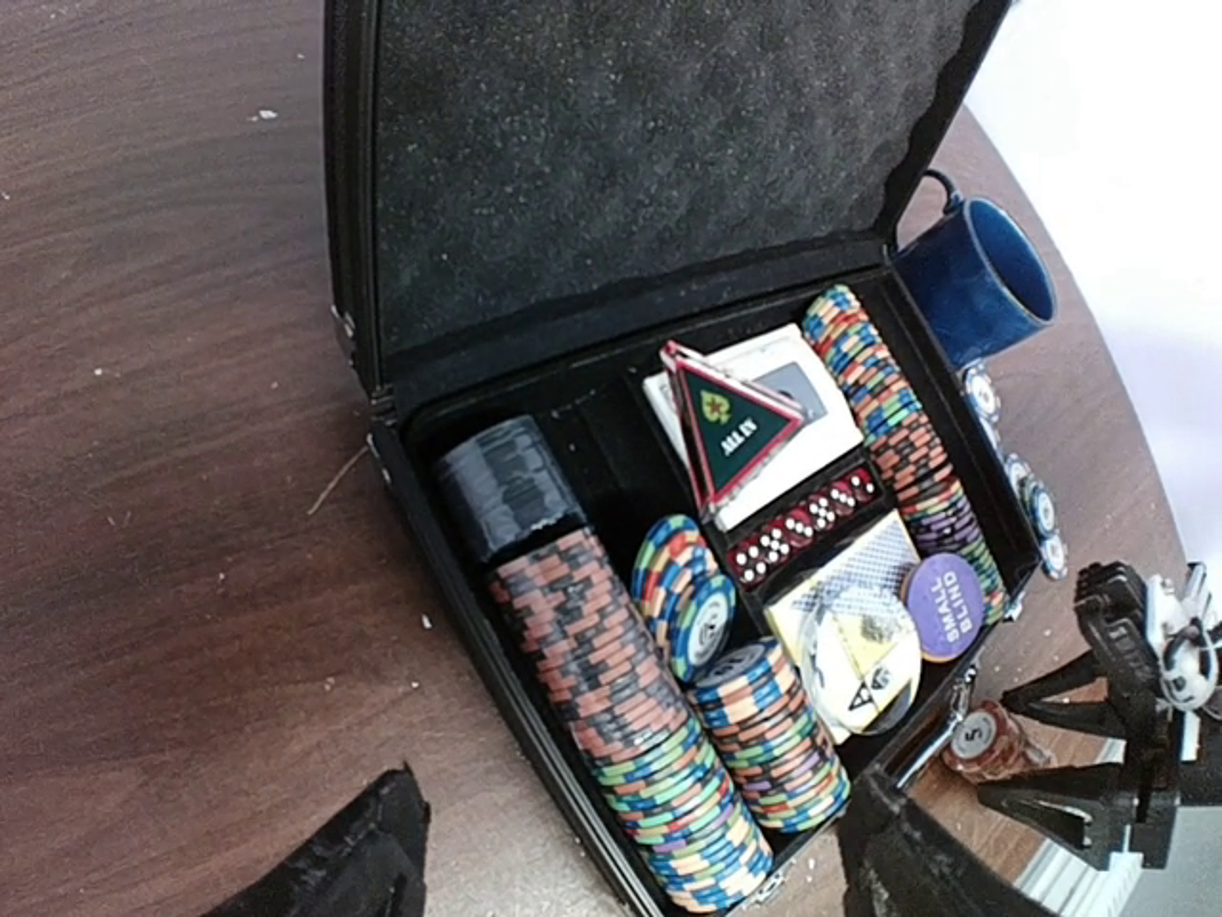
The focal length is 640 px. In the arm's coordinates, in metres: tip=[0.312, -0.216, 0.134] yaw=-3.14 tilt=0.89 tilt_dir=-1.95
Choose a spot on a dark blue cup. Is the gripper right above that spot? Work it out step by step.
Dark blue cup: pixel (974, 272)
Spot straight below the gripper: (477, 758)
Offset right in the picture ~ 0.220 m
Offset up in the picture ~ 0.231 m
Picture right, in the arm's axes = (cos(yaw), sin(yaw)) = (cos(-3.14), sin(-3.14)) = (-1.000, -0.002)
Picture up, in the arm's axes = (-sin(yaw), cos(yaw)) = (0.002, -1.000)
Move = offset right * picture right + offset up * picture up = 0.220 * (-1.000, -0.002) + 0.231 * (0.002, -1.000) = (-0.220, -0.231) m
New position = tip + move = (0.312, -0.216) + (-0.220, -0.231) = (0.092, -0.447) m
Distance to move = sqrt((-0.220)**2 + (-0.231)**2) = 0.319 m
Lined up (within 0.02 m)? 0.319 >= 0.02, so no
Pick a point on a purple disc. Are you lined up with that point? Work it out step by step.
Purple disc: pixel (944, 597)
Spot straight below the gripper: (477, 758)
Offset right in the picture ~ 0.191 m
Offset up in the picture ~ 0.064 m
Picture right, in the arm's axes = (cos(yaw), sin(yaw)) = (cos(-3.14), sin(-3.14)) = (-1.000, -0.002)
Picture up, in the arm's axes = (-sin(yaw), cos(yaw)) = (0.002, -1.000)
Move = offset right * picture right + offset up * picture up = 0.191 * (-1.000, -0.002) + 0.064 * (0.002, -1.000) = (-0.191, -0.064) m
New position = tip + move = (0.312, -0.216) + (-0.191, -0.064) = (0.121, -0.280) m
Distance to move = sqrt((-0.191)**2 + (-0.064)**2) = 0.201 m
Lined up (within 0.02 m)? 0.201 >= 0.02, so no
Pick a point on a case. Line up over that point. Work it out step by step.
Case: pixel (575, 182)
Spot straight below the gripper: (477, 758)
Offset right in the picture ~ -0.004 m
Offset up in the picture ~ 0.169 m
Picture right, in the arm's axes = (cos(yaw), sin(yaw)) = (cos(-3.14), sin(-3.14)) = (-1.000, -0.002)
Picture up, in the arm's axes = (-sin(yaw), cos(yaw)) = (0.002, -1.000)
Move = offset right * picture right + offset up * picture up = -0.004 * (-1.000, -0.002) + 0.169 * (0.002, -1.000) = (0.004, -0.169) m
New position = tip + move = (0.312, -0.216) + (0.004, -0.169) = (0.316, -0.385) m
Distance to move = sqrt(0.004**2 + (-0.169)**2) = 0.169 m
Already lined up (within 0.02 m)? 0.169 >= 0.02, so no
